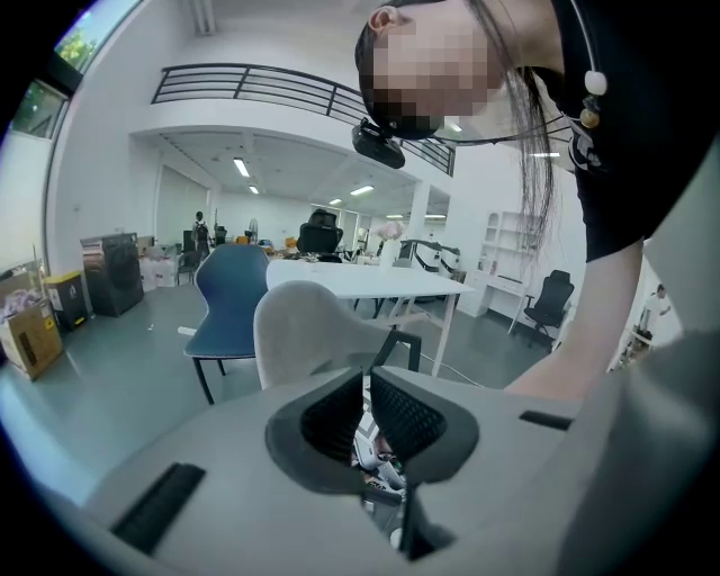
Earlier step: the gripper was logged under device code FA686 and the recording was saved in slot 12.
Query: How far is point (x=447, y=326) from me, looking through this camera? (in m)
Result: It's 1.09m away.
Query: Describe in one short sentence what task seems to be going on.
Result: A person leaning over seems to be handling or setting up the gripper, but the exact task isn't clear.
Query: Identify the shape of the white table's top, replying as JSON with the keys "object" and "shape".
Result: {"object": "white table top", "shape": "rectangular"}
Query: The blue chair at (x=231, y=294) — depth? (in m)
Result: Looks like 0.83m.
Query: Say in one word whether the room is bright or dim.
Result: Bright
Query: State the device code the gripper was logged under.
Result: Device code FA686
